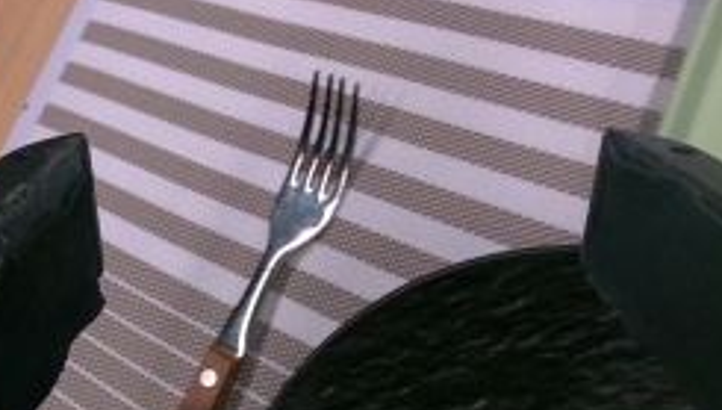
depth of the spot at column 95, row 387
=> 9.6 inches.
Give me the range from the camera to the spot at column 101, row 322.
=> 9.9 inches.
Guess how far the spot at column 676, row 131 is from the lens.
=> 7.8 inches.
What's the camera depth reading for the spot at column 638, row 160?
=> 3.6 inches.
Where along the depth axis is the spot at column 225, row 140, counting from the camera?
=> 10.1 inches.
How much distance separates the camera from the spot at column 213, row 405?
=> 8.6 inches.
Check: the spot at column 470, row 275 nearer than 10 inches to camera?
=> Yes.
